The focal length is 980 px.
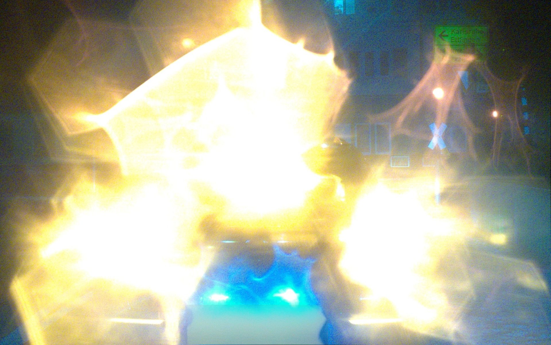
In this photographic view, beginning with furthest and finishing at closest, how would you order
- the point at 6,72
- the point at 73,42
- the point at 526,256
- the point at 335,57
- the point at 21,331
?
the point at 73,42 → the point at 6,72 → the point at 335,57 → the point at 526,256 → the point at 21,331

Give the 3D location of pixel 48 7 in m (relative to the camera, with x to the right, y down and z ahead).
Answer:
(-15.96, -11.36, 69.63)

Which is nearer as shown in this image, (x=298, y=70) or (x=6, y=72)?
(x=298, y=70)

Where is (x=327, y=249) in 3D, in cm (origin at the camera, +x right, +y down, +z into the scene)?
(27, 40, 489)

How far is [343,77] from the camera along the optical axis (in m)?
49.2

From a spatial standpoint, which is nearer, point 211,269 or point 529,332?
point 211,269

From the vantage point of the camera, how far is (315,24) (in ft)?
162

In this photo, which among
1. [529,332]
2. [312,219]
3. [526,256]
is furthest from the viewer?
[526,256]

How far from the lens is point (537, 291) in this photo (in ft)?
33.1

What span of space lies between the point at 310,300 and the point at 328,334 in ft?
0.62

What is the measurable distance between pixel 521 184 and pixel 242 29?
35713 millimetres

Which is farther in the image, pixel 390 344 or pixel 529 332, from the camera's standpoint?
pixel 529 332

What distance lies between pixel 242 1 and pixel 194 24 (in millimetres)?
2719

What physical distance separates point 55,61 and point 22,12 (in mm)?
4326

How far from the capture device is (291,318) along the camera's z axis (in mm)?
4877

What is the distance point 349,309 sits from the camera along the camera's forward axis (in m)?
4.90

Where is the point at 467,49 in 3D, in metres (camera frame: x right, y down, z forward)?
(5.22, -3.20, 26.48)

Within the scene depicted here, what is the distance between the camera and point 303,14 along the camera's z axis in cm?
4955

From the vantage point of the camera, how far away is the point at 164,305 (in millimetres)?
4920

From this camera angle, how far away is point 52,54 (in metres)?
69.0

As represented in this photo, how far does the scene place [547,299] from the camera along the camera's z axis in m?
9.54

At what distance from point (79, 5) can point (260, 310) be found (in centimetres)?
6924

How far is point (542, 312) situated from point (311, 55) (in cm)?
4137
